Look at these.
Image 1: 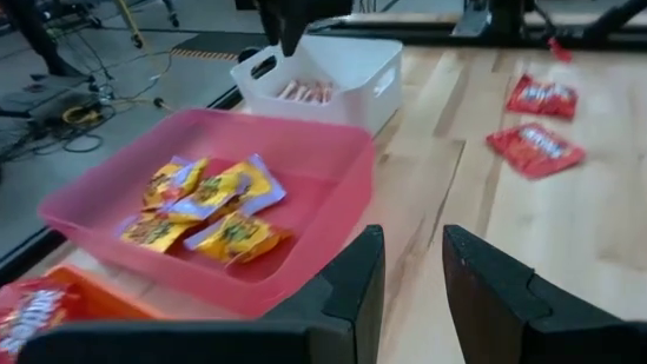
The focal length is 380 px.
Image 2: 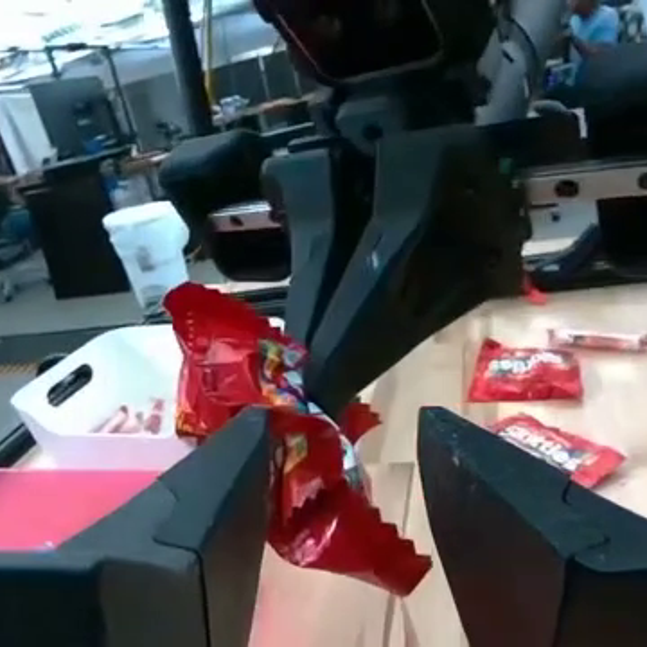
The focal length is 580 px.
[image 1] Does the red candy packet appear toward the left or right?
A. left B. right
A. left
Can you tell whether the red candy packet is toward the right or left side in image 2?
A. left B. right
B. right
